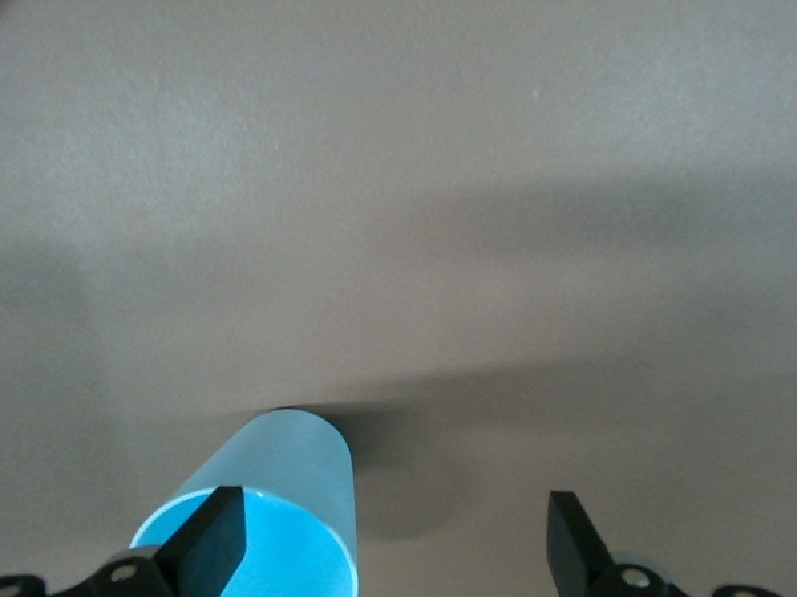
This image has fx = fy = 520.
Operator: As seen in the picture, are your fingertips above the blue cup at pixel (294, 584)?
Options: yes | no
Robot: yes
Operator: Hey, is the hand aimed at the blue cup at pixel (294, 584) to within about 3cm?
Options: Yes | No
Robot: No
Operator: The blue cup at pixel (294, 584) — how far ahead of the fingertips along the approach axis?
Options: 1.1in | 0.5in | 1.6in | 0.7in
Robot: 1.6in
